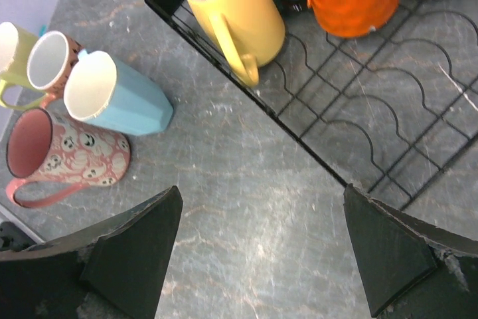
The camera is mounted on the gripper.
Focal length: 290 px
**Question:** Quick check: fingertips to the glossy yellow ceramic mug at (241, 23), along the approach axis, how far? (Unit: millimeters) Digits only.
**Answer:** 195

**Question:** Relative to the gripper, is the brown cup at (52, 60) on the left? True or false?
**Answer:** true

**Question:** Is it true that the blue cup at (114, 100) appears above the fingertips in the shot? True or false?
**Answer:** true

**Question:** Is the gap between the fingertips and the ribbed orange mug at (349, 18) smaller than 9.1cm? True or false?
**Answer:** false

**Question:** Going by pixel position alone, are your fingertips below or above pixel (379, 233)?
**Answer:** above

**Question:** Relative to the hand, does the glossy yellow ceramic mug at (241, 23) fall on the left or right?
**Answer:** left

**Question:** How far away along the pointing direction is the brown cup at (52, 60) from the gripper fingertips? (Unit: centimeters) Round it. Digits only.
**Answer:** 27

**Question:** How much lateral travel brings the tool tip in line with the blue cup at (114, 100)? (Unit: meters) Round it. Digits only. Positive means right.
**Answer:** -0.16

